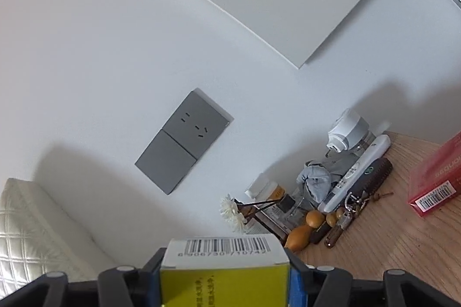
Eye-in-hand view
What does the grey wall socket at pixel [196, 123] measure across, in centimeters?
around 8.6 cm
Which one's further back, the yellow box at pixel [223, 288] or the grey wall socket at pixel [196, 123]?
the grey wall socket
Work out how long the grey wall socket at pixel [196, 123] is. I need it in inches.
around 7.1 in
